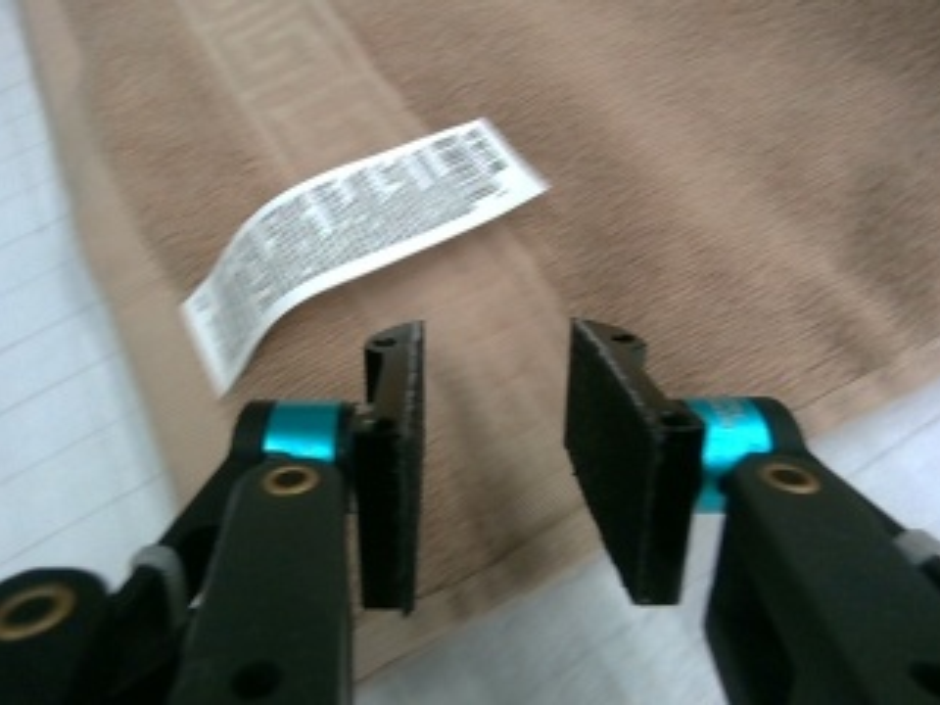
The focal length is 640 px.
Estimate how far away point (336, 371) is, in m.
0.14
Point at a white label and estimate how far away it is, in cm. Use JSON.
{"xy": [359, 245], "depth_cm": 15.6}
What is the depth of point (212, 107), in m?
0.20
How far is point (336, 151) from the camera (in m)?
0.18
